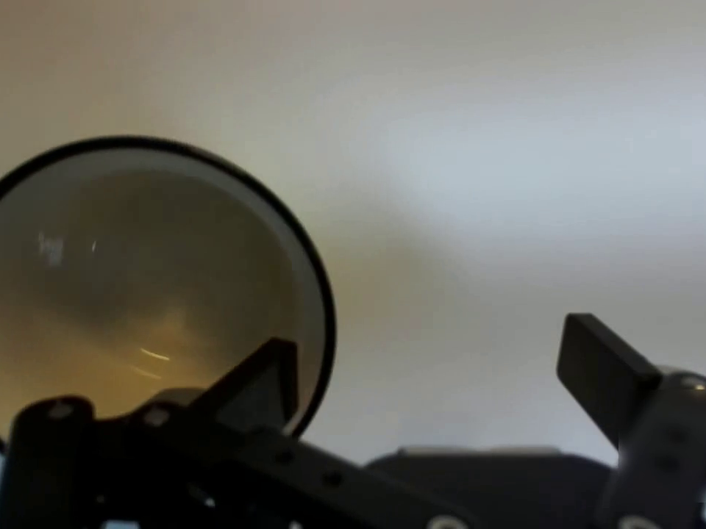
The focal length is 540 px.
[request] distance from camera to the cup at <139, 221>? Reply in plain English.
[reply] It's 192 mm away.
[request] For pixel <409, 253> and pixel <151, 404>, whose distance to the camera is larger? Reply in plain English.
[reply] I think pixel <409, 253>.
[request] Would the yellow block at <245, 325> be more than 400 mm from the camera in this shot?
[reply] I can't see the yellow block here.
